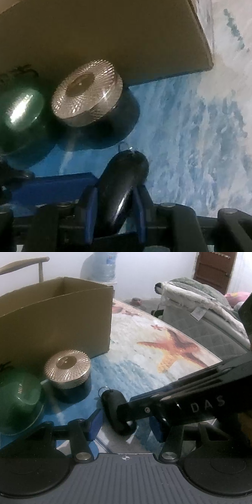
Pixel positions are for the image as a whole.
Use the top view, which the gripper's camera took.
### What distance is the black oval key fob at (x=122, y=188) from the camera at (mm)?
Around 150 millimeters.

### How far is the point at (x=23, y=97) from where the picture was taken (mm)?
Around 223 millimeters.

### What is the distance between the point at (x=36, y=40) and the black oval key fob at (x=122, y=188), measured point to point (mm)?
Around 146 millimeters.

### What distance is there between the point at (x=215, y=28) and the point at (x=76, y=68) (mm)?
Around 134 millimeters.

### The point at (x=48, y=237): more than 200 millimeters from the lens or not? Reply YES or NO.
NO.

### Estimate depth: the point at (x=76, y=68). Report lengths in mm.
Around 241 millimeters.

